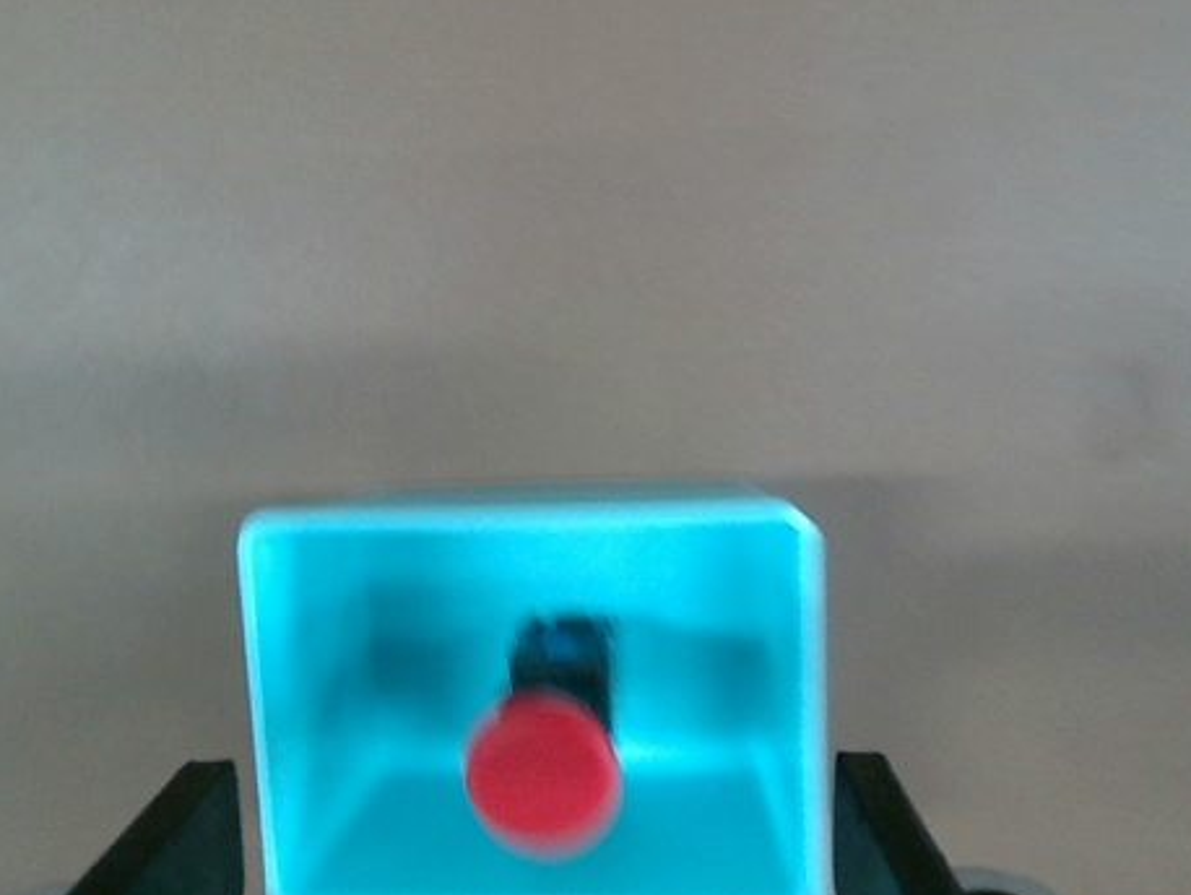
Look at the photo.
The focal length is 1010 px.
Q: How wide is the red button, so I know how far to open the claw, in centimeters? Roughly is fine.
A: 4
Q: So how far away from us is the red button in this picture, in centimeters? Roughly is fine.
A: 24
